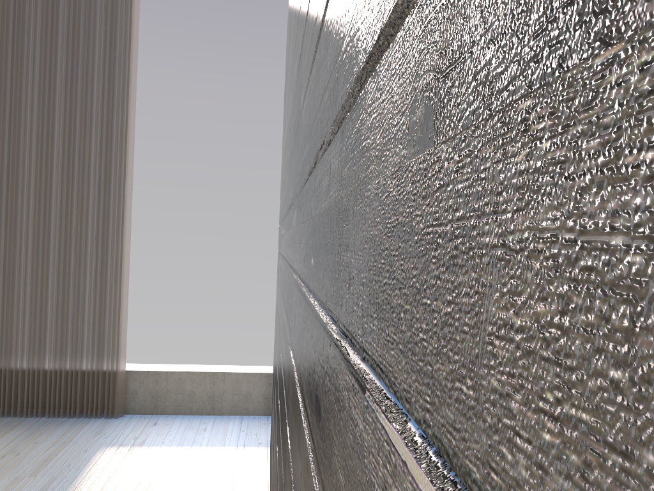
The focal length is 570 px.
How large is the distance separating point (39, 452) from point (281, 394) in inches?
79.5

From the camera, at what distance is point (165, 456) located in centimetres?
274

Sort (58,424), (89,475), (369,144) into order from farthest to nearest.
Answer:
(58,424) > (89,475) > (369,144)

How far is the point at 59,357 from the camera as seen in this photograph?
3.22 meters

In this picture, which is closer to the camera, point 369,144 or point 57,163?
point 369,144

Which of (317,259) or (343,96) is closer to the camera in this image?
(343,96)

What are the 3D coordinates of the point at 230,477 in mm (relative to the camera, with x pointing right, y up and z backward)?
(-431, -1031, -2522)

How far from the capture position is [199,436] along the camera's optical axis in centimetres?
303

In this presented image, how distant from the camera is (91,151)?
3247 millimetres

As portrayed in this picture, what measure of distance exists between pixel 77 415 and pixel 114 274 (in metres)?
0.83

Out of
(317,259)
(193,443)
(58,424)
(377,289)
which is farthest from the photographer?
(58,424)

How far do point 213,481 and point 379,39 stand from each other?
8.40 ft

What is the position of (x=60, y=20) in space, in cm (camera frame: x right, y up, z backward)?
(-152, 128, -324)

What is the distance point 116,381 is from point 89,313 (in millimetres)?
423

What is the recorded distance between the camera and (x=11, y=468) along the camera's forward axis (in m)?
2.52

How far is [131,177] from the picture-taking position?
3.29 m

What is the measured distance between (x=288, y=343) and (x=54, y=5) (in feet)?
10.0

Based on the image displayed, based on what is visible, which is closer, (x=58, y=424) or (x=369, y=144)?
(x=369, y=144)

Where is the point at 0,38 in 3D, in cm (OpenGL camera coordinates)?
(-183, 116, -318)

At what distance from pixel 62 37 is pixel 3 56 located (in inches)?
13.5

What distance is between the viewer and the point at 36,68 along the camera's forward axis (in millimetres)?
3214

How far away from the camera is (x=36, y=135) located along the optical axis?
3.20 m

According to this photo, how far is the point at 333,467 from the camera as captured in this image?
31cm
